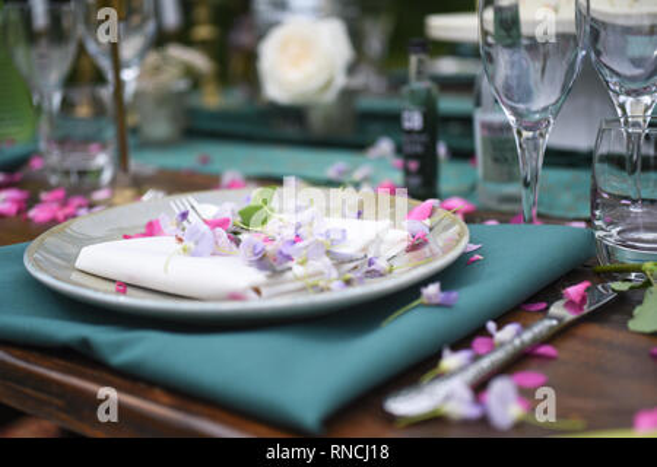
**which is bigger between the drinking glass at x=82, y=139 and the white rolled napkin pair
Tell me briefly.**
Looks like the white rolled napkin pair.

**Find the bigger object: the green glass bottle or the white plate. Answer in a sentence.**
The white plate is bigger.

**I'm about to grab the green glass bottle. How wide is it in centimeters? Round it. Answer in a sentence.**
I'd put it at 3 cm.

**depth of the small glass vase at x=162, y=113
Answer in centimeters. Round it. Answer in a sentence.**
It's about 122 cm away.

